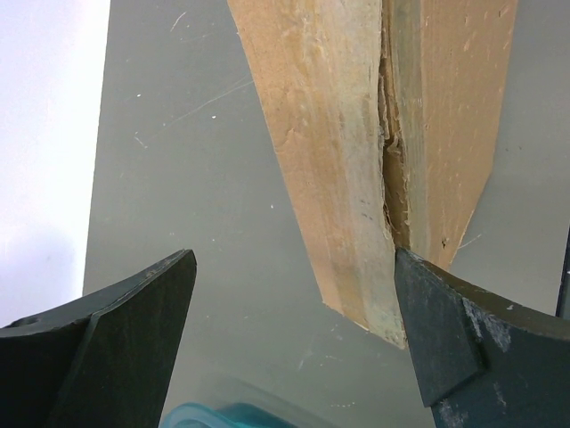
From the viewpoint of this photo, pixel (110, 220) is 62.2 centimetres away.
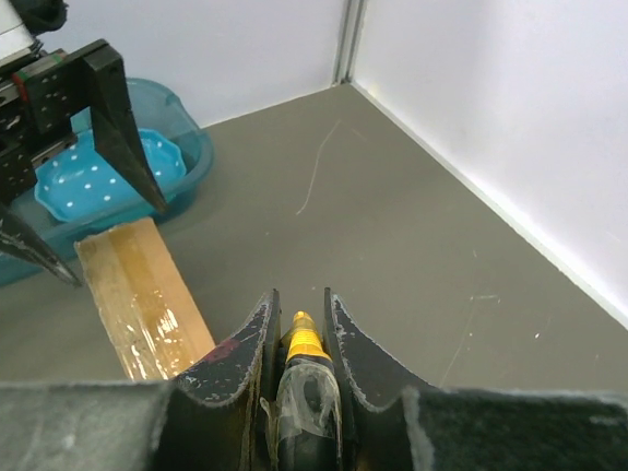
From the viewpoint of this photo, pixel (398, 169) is 71.1 centimetres away.
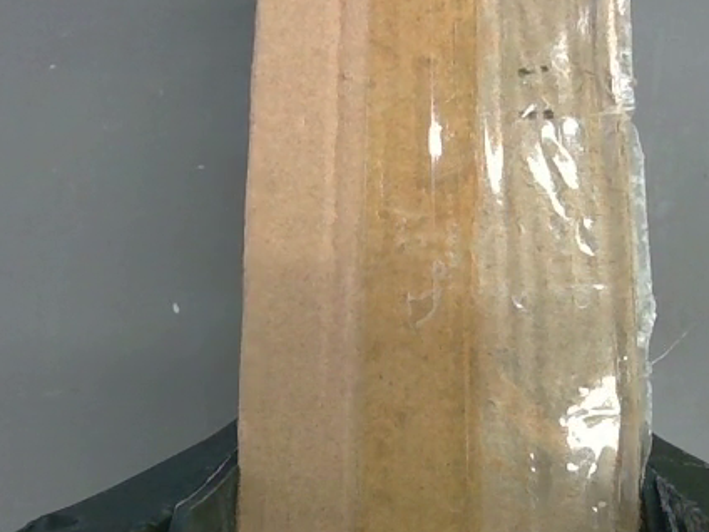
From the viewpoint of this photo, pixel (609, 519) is 8.6 centimetres away.
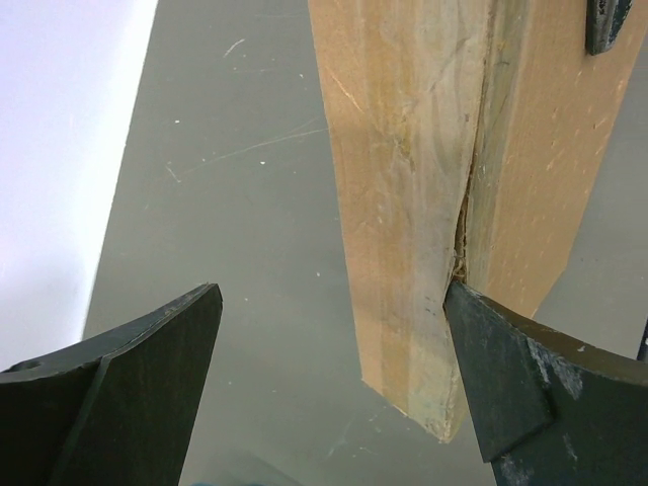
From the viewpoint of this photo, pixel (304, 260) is 44.6 centimetres away.
